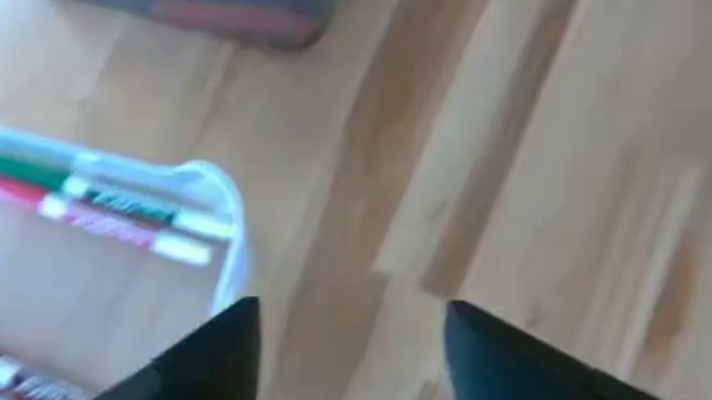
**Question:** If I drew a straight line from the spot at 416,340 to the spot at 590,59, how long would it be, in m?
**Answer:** 0.173 m.

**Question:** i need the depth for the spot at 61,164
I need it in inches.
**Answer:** 10.3 in.

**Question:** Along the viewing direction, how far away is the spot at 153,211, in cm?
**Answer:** 25.4 cm.

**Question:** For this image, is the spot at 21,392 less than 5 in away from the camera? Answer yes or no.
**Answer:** No.

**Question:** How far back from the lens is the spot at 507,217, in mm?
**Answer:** 267 mm.

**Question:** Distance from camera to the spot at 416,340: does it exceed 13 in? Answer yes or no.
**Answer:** No.

